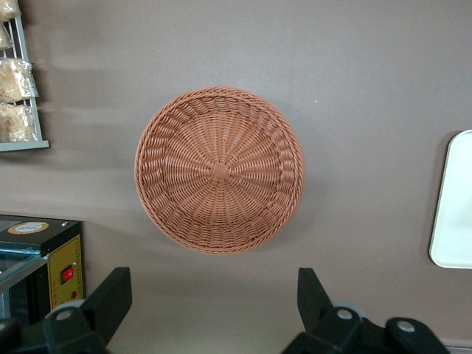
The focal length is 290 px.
how wide would u say the round reddish-brown wicker basket at pixel column 218, row 166 is
A: 0.290m B: 0.487m C: 0.820m
A: 0.290m
